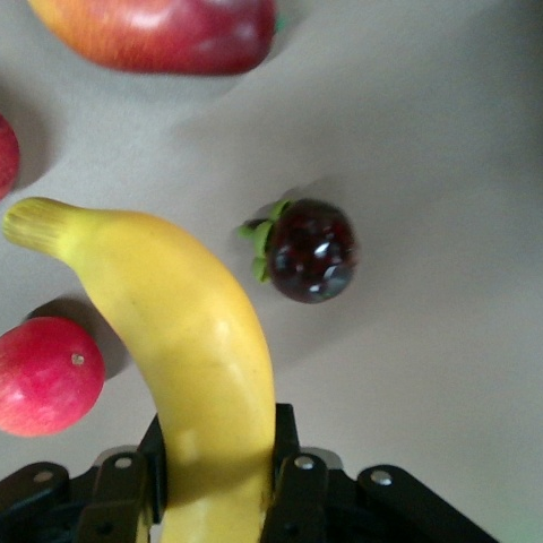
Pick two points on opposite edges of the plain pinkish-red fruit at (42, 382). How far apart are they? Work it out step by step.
True size ≈ 7.3 cm
Edge pixels: (12, 330), (68, 427)
Size in pixels = √((68 − 12)² + (427 − 330)²) = 112 px
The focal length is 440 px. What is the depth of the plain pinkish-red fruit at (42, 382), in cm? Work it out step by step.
Distance = focal length × true size ÷ size in pixels = 440 × 7.3 ÷ 112 = 28.7 cm
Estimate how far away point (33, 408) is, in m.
0.267
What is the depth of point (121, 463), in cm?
11.7
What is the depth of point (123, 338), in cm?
12.5
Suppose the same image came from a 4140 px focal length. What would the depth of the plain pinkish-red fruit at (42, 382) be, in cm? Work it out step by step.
Distance = focal length × true size ÷ size in pixels = 4140 × 7.3 ÷ 112 = 269.8 cm
